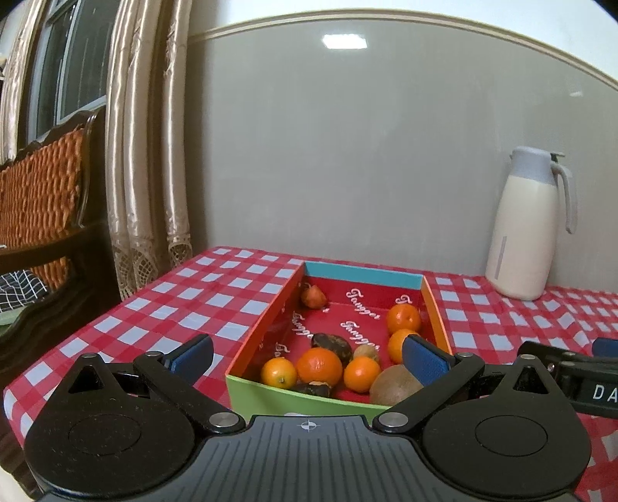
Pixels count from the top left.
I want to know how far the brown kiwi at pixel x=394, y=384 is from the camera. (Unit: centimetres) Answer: 20.1 centimeters
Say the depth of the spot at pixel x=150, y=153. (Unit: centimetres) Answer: 54.0 centimeters
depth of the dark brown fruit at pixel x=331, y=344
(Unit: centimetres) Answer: 26.9 centimeters
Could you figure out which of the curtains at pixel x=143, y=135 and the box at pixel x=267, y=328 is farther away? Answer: the curtains
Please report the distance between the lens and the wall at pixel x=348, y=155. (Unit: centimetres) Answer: 54.7 centimeters
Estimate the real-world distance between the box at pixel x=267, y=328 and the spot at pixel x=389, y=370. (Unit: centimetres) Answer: 11.8 centimeters
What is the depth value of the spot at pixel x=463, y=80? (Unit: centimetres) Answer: 42.5 centimeters
